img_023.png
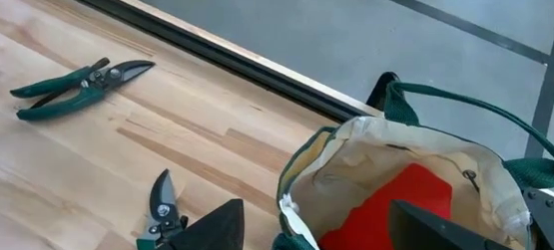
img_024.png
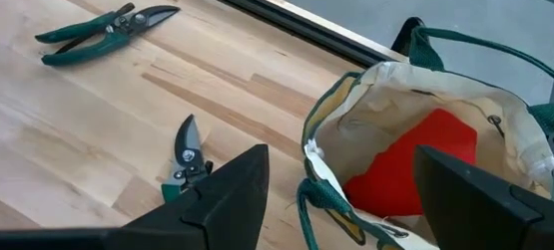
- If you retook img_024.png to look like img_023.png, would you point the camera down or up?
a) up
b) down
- a)
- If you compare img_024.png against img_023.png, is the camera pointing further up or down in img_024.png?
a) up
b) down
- b)
